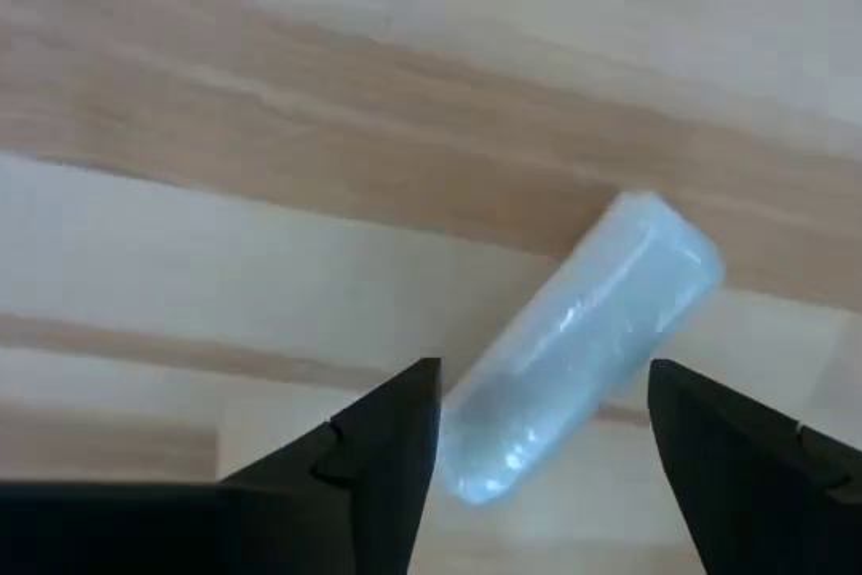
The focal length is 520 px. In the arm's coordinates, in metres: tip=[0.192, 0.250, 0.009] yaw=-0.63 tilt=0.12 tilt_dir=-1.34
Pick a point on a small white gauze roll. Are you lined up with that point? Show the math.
Small white gauze roll: at (577, 345)
Spot straight below the gripper: (540, 358)
Offset right in the picture ~ 0.008 m
Offset up in the picture ~ 0.004 m
Picture right, in the arm's axes = (cos(yaw), sin(yaw)) = (cos(-0.63), sin(-0.63)) = (0.808, -0.589)
Picture up, in the arm's axes = (-sin(yaw), cos(yaw)) = (0.589, 0.808)
Move = offset right * picture right + offset up * picture up = 0.008 * (0.808, -0.589) + 0.004 * (0.589, 0.808) = (0.009, -0.001) m
New position = tip + move = (0.192, 0.250) + (0.009, -0.001) = (0.201, 0.249) m
Distance to move = sqrt(0.009**2 + (-0.001)**2) = 0.009 m
Lined up (within 0.02 m)? 0.009 < 0.02, so yes
